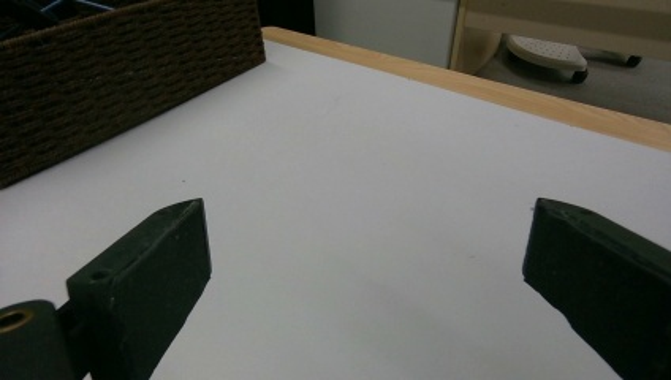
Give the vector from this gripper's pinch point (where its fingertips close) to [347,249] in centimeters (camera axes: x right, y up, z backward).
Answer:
(0.1, -4.0, -15.6)

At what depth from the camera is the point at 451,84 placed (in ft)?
1.580

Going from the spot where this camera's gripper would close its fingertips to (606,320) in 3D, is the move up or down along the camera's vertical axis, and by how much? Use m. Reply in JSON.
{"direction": "down", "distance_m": 0.021}

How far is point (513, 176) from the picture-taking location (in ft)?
1.028

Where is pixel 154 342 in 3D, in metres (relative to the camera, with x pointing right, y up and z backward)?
(-0.036, -0.031, -0.069)

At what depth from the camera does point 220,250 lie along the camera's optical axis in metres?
0.275

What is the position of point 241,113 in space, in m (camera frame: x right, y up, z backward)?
(-0.117, 0.096, -0.431)

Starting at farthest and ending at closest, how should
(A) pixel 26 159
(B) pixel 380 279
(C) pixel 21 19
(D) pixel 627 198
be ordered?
(C) pixel 21 19 > (A) pixel 26 159 > (D) pixel 627 198 > (B) pixel 380 279

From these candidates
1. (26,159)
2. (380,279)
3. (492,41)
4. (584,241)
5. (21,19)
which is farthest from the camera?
(492,41)

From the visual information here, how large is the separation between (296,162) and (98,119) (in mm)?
237

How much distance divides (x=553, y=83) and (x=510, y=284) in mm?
1689

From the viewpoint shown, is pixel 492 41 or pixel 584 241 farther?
pixel 492 41

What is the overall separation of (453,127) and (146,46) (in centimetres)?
36.2

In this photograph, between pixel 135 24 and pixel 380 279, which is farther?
pixel 135 24

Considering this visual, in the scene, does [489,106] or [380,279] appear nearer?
[380,279]

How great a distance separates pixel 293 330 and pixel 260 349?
2.3 cm

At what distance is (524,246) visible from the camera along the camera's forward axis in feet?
0.846

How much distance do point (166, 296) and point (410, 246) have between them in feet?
0.710

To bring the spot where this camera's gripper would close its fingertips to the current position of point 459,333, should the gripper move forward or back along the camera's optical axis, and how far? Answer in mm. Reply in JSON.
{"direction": "forward", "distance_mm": 102}

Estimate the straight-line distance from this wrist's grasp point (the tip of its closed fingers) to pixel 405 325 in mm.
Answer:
140

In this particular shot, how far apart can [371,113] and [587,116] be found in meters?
0.257

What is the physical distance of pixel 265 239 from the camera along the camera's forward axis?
281mm

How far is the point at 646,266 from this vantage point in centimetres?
6.4

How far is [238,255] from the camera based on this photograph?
271 mm

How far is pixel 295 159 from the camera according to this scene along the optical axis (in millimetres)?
356

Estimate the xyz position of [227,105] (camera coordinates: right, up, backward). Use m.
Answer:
(-0.141, 0.110, -0.449)

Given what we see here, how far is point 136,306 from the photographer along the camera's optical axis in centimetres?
6.4
